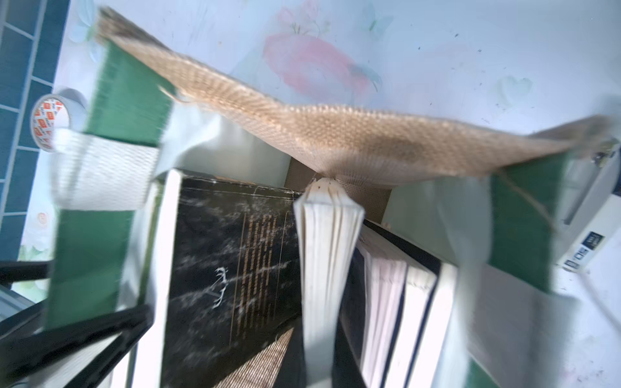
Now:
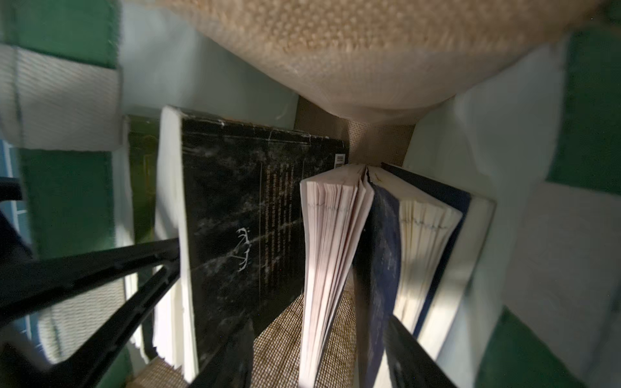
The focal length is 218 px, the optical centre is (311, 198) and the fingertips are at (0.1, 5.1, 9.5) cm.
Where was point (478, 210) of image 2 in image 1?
[447, 274]
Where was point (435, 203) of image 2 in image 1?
[411, 262]
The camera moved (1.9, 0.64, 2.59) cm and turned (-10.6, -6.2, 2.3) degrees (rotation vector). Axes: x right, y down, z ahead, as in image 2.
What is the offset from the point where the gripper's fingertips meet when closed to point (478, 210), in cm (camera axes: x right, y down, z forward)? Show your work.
Match in image 1: (447, 274)
Lens distortion: small, but non-square pixels can throw off triangulation
Depth ≈ 9.3 cm
Right of the camera = (x - centre x) · depth / focal length = (478 - 311) · 9.3 / 218 = 7.1 cm
Down from the camera = (y - centre y) · depth / focal length = (210 - 198) · 9.3 / 218 = 0.5 cm
Offset = (right, down, depth) - fingertips = (7.1, 0.5, 9.3) - (0.1, 5.1, 9.5) = (7.0, -4.6, -0.2) cm
Would the fingertips close on that exact spot? no
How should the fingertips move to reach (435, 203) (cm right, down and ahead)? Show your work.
Match in image 1: (411, 262)
Lens distortion: small, but non-square pixels can throw off triangulation
Depth ≈ 10.6 cm
Right of the camera = (x - centre x) · depth / focal length = (435 - 311) · 10.6 / 218 = 6.0 cm
Down from the camera = (y - centre y) · depth / focal length = (203 - 198) · 10.6 / 218 = 0.2 cm
Offset = (right, down, depth) - fingertips = (6.0, 0.2, 10.6) - (0.1, 5.1, 9.5) = (5.9, -4.9, 1.1) cm
Would the fingertips close on that exact spot? no
